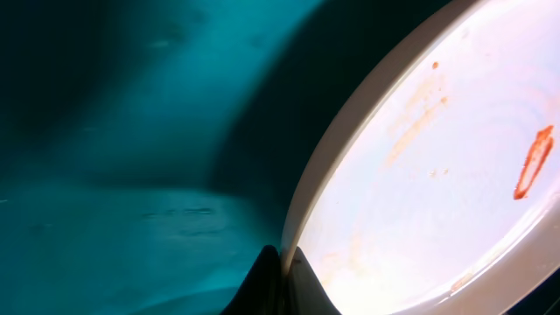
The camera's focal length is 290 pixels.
Query: Could you check which is nearer to the camera, the spot at (484, 43) or the spot at (448, 278)?
Result: the spot at (484, 43)
Query: Tell me how far into the scene the wet tray at (131, 131) sits, measured from the camera. Use millimeters.
Result: 85 millimetres
Query: Checking: how far is the spot at (226, 207) from my camera right now? Use millimeters.
Result: 111 millimetres
Query: What is the depth value of the spot at (498, 107)? Use millimeters.
Result: 111 millimetres
Query: So how far away from us is the spot at (512, 52) in this picture? Use millimeters.
Result: 100 millimetres
Query: Any idea how far the wet tray at (131, 131) is from the spot at (386, 192)? Use millimeters.
Result: 92 millimetres
Query: From this vantage point, how far off is the spot at (386, 192)? Use millimeters.
Result: 111 millimetres
Query: What distance separates the spot at (322, 79) from the camera? Use millimeters.
Result: 102 millimetres
